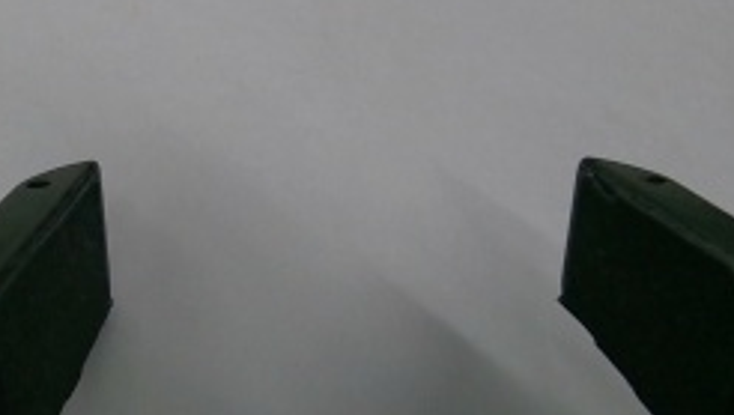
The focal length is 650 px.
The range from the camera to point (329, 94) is 14.8 cm.
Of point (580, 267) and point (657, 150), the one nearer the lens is point (580, 267).
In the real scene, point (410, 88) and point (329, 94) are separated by 2.1 cm, point to point.
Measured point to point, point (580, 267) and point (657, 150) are 9.0 cm apart.
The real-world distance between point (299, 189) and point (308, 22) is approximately 4.7 cm.
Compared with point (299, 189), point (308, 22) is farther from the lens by 2.1 cm.
